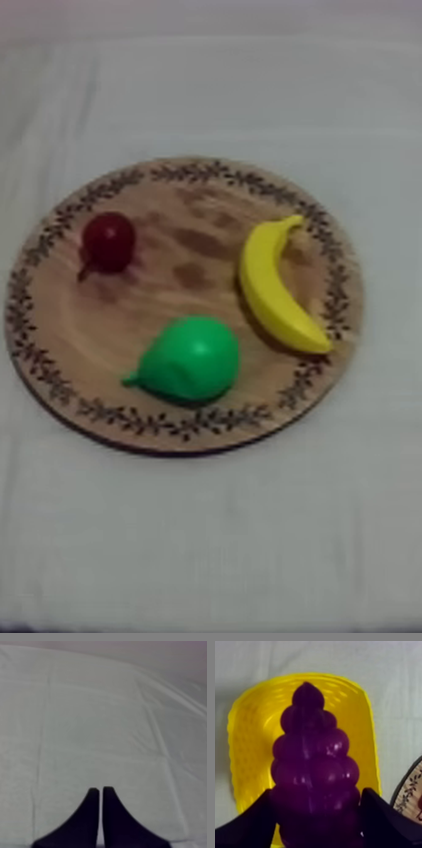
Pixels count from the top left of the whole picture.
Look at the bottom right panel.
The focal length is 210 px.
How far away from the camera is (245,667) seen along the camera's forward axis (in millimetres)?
375

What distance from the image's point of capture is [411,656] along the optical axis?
0.40m

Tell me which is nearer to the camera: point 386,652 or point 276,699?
point 276,699

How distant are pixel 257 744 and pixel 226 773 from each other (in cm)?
8.7

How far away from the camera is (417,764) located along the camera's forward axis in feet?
1.28

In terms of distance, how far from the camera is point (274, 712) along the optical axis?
366mm

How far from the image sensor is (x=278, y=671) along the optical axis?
379 mm

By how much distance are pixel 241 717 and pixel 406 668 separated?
0.34 m

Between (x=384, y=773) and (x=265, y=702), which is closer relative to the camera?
(x=265, y=702)

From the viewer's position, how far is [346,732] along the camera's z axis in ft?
1.14

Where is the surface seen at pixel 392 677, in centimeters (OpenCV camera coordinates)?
(14.9, -13.5, 39.4)

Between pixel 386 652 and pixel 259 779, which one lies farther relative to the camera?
pixel 386 652

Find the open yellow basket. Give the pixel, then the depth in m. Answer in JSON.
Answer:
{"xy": [247, 734], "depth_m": 0.313}

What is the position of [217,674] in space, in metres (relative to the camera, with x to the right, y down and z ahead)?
(-0.197, -0.139, 0.370)

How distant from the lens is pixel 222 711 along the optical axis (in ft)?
1.21

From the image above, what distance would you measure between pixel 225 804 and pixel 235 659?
282mm

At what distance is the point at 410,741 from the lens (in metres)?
0.39

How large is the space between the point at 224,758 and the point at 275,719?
12.2 centimetres
